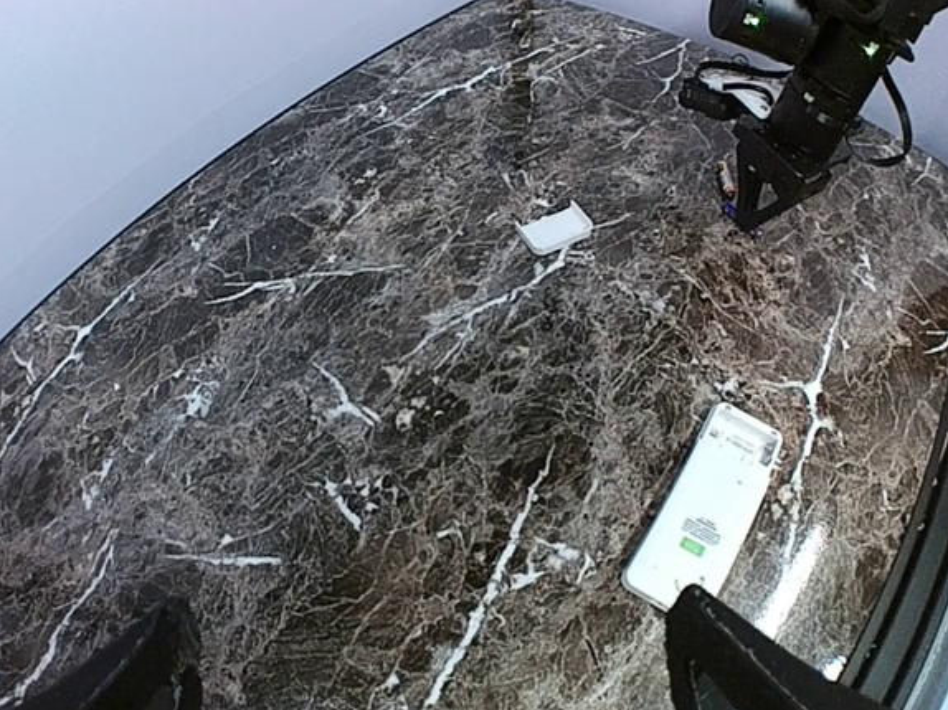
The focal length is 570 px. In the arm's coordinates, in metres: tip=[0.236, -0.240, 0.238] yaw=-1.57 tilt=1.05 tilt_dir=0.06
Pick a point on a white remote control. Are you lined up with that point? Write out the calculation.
White remote control: at (691, 547)
Where the gripper would land if lowered vertically: (477, 667)
Offset right in the picture ~ 0.125 m
Offset up in the picture ~ 0.053 m
Picture right, in the arm's axes = (cos(yaw), sin(yaw)) = (cos(-1.57), sin(-1.57)) = (0.001, -1.000)
Picture up, in the arm's axes = (-sin(yaw), cos(yaw)) = (1.000, 0.001)
Move = offset right * picture right + offset up * picture up = 0.125 * (0.001, -1.000) + 0.053 * (1.000, 0.001) = (0.053, -0.125) m
Target = tip + move = (0.236, -0.240) + (0.053, -0.125) = (0.289, -0.365) m
Distance to move = sqrt(0.053**2 + (-0.125)**2) = 0.136 m
Lined up (within 0.02 m)? 0.136 >= 0.02, so no
